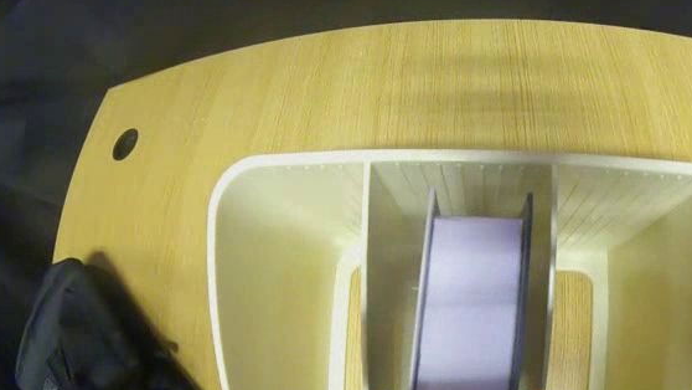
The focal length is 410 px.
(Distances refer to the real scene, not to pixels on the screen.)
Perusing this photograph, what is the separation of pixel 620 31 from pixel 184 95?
579 mm

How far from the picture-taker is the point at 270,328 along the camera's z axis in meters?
0.251

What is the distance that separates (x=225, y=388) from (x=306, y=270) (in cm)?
12.3

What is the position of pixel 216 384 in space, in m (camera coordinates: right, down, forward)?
(-0.148, 0.213, 0.364)

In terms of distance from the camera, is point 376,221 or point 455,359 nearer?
point 455,359

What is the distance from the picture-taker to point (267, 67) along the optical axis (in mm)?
495

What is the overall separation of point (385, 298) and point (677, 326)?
161 mm

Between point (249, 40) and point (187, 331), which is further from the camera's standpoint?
point (249, 40)

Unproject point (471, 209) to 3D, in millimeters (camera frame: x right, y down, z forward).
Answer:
(68, 8, 211)

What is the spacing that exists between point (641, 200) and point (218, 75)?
53.1cm

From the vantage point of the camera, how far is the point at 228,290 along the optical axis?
0.215m

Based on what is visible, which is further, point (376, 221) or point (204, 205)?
point (204, 205)

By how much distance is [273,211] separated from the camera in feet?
0.788

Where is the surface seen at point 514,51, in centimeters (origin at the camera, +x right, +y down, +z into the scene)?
(17.0, -18.3, 38.5)

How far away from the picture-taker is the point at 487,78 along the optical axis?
38.2 centimetres

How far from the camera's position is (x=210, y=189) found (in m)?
0.452

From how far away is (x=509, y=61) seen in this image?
0.382m

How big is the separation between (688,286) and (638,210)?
0.192 feet

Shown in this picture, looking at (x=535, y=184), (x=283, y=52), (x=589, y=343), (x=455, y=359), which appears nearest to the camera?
(x=455, y=359)

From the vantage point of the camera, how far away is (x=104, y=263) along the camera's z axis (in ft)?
1.608

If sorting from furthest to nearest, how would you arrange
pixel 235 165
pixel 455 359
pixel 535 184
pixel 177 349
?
pixel 177 349 > pixel 235 165 > pixel 535 184 > pixel 455 359

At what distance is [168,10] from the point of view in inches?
16.22

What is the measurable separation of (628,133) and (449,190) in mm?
252
